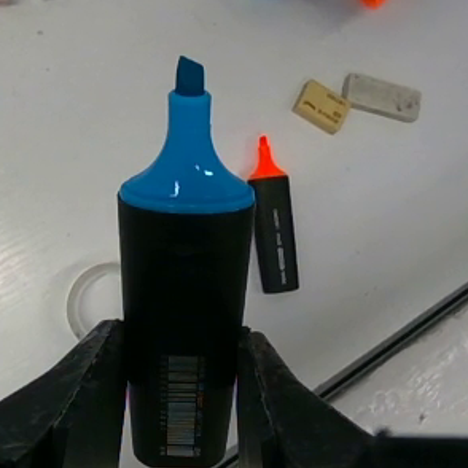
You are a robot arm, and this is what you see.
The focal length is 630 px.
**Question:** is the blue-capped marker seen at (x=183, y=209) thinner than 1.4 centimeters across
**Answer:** no

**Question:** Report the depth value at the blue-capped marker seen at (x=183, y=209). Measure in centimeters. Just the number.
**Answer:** 12.1

